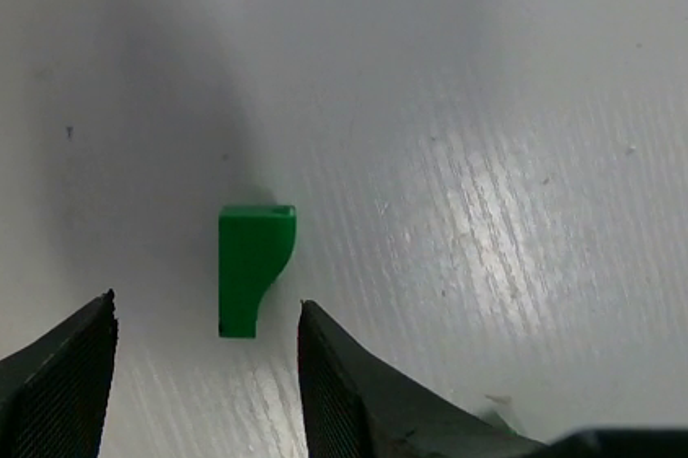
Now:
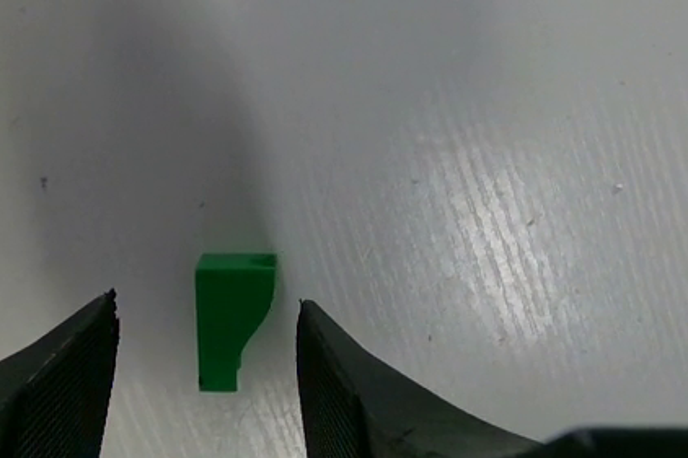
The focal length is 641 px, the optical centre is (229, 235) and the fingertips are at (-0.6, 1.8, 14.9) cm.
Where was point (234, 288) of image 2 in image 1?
[256, 236]
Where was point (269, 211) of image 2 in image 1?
[286, 168]
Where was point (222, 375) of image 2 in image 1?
[241, 323]
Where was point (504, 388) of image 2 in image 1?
[514, 345]
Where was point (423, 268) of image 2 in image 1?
[438, 223]
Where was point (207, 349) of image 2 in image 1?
[227, 296]
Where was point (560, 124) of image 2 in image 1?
[574, 86]
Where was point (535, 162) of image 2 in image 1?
[550, 122]
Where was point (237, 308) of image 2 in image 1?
[258, 256]
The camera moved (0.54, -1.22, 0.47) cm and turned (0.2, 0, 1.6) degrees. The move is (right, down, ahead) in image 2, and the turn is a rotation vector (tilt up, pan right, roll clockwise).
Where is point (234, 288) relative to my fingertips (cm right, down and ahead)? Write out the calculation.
In image 1: (256, 236)
Lens distortion: small
With the camera's turn undone = (256, 236) rotated by (-0.2, 0, -1.6) degrees = (256, 237)
Parallax in y = 237 - 288 = -51 px
Pixels from centre = 237 - 235 = 2 px
Depth = (focal length × move down - pixels from centre × move ahead) / parallax = (641 × (-1.22) - 2 × 0.47) / (-51) = (-782.02 - 0.94) / (-51) = -782.96 / (-51) = 15.4 cm
Right of the camera = (x - centre x) × depth / focal length = (234 - 229) × 15.4 / 641 = 0.1 cm
Down from the camera = (y - centre y) × depth / focal length = (288 - 235) × 15.4 / 641 = 1.3 cm
From the fingertips = (right, down, depth) - fingertips = (0.1, 1.3, 15.4) - (-0.6, 1.8, 14.9) = (0.7, -0.5, 0.5) cm
Would the fingertips close on that exact spot? maybe
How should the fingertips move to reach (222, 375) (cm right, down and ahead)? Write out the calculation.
In image 1: (241, 323)
Lens distortion: small
With the camera's turn undone = (241, 323) rotated by (-0.2, 0, -1.6) degrees = (243, 325)
Parallax in y = 325 - 375 = -50 px
Pixels from centre = 325 - 235 = 90 px
Depth = (focal length × move down - pixels from centre × move ahead) / parallax = (641 × (-1.22) - 90 × 0.47) / (-50) = (-782.02 - 42.3) / (-50) = -824.32 / (-50) = 16.5 cm
Right of the camera = (x - centre x) × depth / focal length = (222 - 229) × 16.5 / 641 = -0.2 cm
Down from the camera = (y - centre y) × depth / focal length = (375 - 235) × 16.5 / 641 = 3.6 cm
From the fingertips = (right, down, depth) - fingertips = (-0.2, 3.6, 16.5) - (-0.6, 1.8, 14.9) = (0.4, 1.8, 1.6) cm
Would the fingertips close on that exact spot? no
